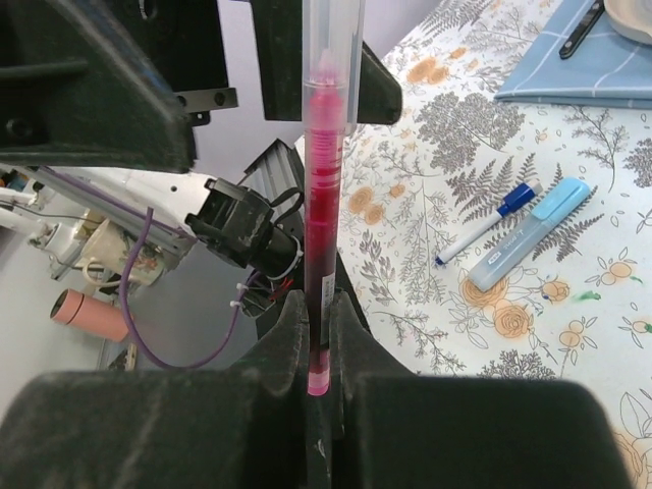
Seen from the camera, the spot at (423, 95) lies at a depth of 53.7 cm.
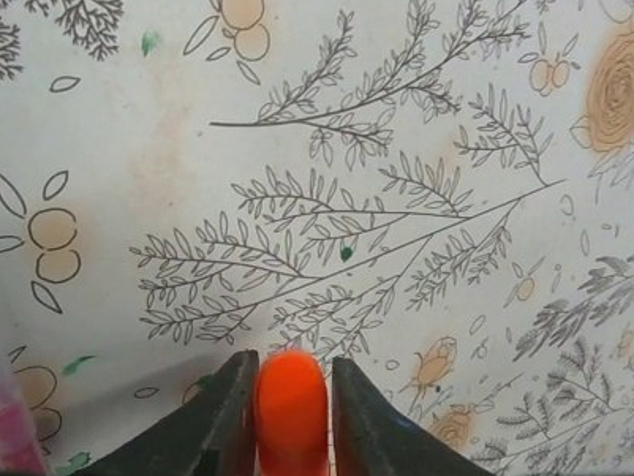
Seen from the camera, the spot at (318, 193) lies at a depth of 16.1 cm.
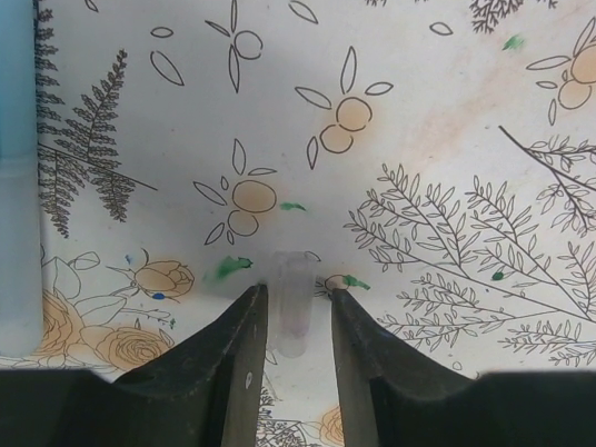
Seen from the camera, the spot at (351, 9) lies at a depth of 10.2 cm.
